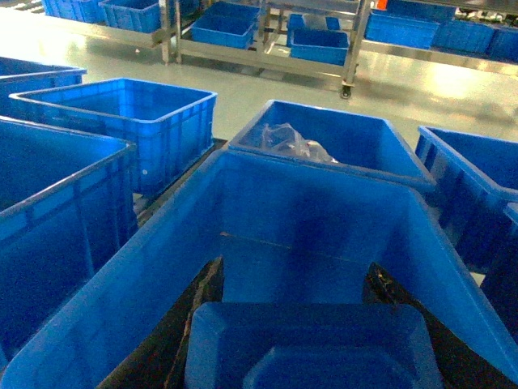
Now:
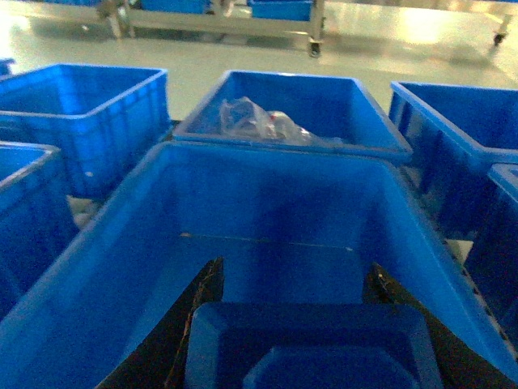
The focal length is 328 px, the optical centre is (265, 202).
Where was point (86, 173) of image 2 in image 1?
[142, 170]
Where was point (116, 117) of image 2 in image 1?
[173, 127]
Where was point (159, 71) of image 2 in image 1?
[210, 94]
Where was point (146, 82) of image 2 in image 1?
[200, 101]
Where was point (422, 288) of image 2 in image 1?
[437, 290]
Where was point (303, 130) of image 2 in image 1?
[333, 160]
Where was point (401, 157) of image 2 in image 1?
[425, 186]
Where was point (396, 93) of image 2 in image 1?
[422, 136]
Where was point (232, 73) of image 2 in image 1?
[274, 102]
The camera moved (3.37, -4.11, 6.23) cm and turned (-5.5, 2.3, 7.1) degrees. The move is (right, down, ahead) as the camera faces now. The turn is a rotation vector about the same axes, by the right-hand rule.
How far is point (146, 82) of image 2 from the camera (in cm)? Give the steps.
In image 1: (200, 101)
Lens distortion: small
With the camera's turn undone = (200, 101) rotated by (5.5, -2.3, -7.1) degrees = (169, 74)
Shift in x = 169 - 146 = 23 px
Pixels from centre = 169 - 265 = -96 px
Depth = (focal length · move right - pixels from centre · move ahead) / shift = (328 · 3.37 - (-96) · 6.23) / 23 = (1105.36 - (-598.08)) / 23 = 1703.44 / 23 = 74.1 cm
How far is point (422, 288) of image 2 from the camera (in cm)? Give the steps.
In image 1: (437, 290)
Lens distortion: small
With the camera's turn undone = (437, 290) rotated by (5.5, -2.3, -7.1) degrees = (425, 236)
Shift in y = 236 - 288 = -52 px
Pixels from centre = 236 - 202 = 34 px
Depth = (focal length · move down - pixels from centre · move ahead) / shift = (328 · (-4.11) - 34 · 6.23) / (-52) = (-1348.08 - 211.82) / (-52) = -1559.9 / (-52) = 30.0 cm
